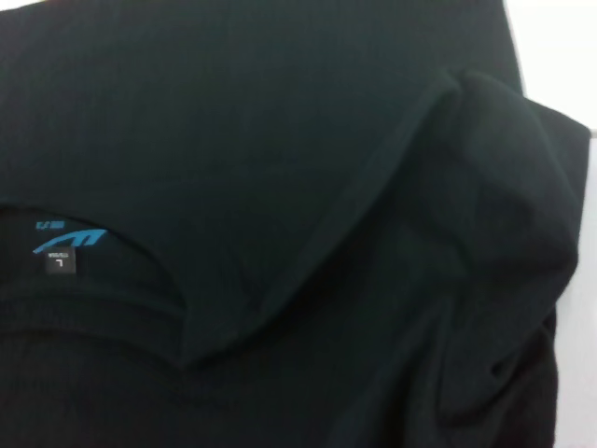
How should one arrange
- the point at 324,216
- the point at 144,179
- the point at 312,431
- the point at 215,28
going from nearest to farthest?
the point at 312,431 < the point at 324,216 < the point at 144,179 < the point at 215,28

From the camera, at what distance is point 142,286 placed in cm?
28.2

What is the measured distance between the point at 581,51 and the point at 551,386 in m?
0.184

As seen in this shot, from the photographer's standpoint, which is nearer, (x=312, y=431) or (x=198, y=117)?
(x=312, y=431)

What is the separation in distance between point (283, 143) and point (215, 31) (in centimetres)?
12.9

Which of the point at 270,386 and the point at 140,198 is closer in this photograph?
the point at 270,386

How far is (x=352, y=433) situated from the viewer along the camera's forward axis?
0.703 ft

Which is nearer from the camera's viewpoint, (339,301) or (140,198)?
(339,301)

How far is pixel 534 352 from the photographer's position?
0.218 meters

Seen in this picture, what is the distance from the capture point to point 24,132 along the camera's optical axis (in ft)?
1.252

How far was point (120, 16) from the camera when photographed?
43.9 cm

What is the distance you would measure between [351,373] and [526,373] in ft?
0.217

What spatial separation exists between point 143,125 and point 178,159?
4.5 cm

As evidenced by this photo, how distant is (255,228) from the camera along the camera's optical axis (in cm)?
28.5

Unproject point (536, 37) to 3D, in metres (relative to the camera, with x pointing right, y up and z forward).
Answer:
(0.128, 0.103, 0.314)

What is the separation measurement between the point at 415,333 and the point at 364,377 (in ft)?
0.089

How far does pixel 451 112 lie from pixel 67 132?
24.2 centimetres

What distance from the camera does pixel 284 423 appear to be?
0.734 feet

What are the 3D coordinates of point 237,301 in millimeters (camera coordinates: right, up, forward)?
(-31, -35, 262)

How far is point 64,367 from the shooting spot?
0.267 metres

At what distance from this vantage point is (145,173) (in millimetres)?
329

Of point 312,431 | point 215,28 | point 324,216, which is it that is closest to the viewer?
point 312,431

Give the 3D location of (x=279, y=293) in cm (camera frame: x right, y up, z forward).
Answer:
(-1.1, -3.1, 25.5)
